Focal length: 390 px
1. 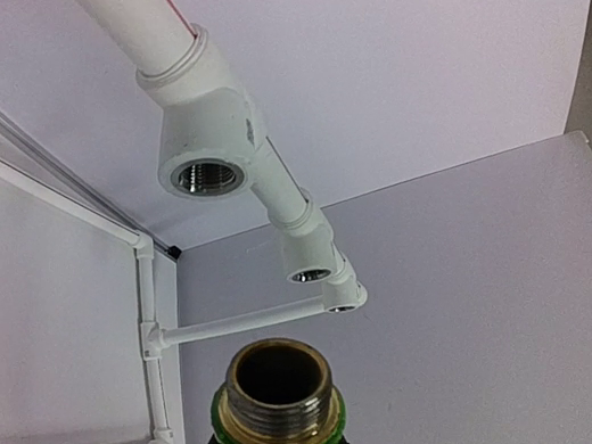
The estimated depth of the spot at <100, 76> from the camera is 46.4 centimetres.
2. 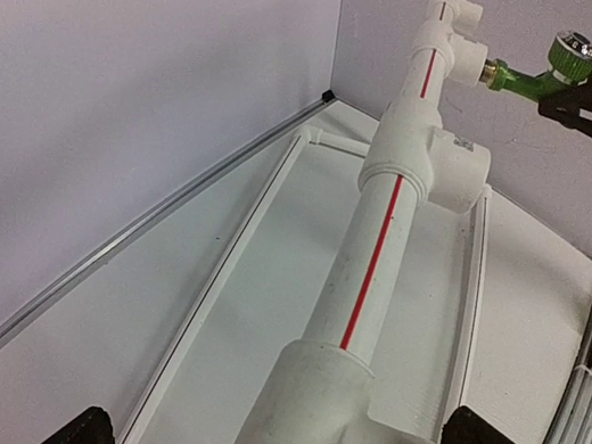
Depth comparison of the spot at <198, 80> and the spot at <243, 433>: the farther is the spot at <198, 80>.
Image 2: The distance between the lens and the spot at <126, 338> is 50.3 centimetres.
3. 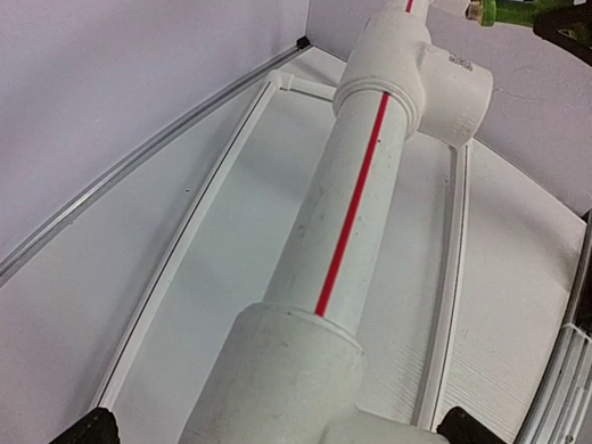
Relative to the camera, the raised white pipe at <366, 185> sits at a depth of 10.5 centimetres.
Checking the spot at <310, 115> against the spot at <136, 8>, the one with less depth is the spot at <136, 8>.
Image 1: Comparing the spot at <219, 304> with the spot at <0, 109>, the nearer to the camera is the spot at <0, 109>.
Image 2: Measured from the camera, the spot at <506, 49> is 58.7 centimetres away.
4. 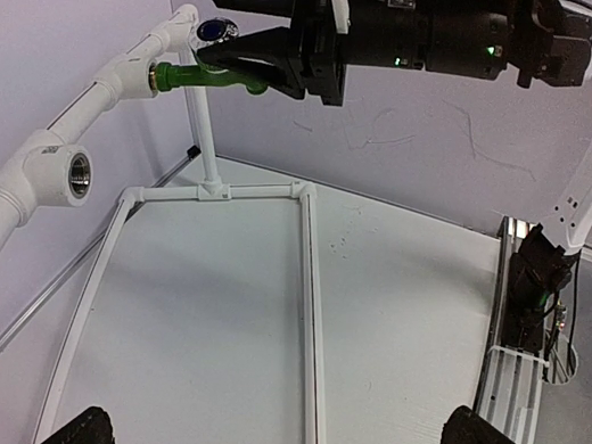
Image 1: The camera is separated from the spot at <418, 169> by 75.9 centimetres.
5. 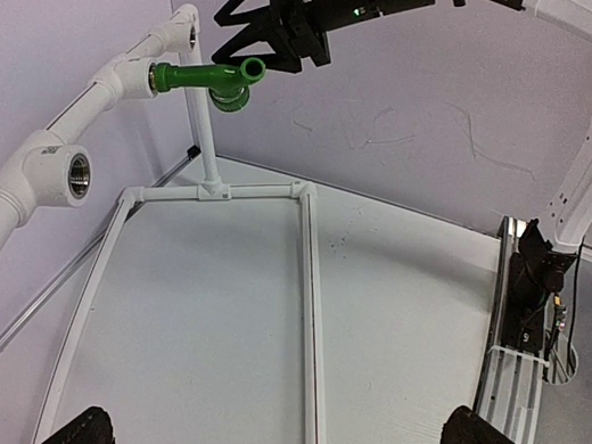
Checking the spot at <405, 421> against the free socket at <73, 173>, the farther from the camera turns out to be the spot at <405, 421>.
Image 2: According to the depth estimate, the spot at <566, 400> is 46.4 centimetres from the camera.
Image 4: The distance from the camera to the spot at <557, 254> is 45.1 centimetres.
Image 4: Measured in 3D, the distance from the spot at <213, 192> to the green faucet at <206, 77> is 46.9 centimetres.
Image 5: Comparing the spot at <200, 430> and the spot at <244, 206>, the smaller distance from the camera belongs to the spot at <200, 430>.
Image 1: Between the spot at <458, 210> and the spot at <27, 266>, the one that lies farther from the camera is the spot at <458, 210>.
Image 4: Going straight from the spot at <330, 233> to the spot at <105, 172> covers 46.1 centimetres.
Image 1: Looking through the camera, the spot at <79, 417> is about 42.6 centimetres away.
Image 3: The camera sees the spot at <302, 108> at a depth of 69.9 centimetres.
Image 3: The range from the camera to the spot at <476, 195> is 63.5 centimetres.
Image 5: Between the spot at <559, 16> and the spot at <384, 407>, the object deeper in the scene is the spot at <384, 407>.
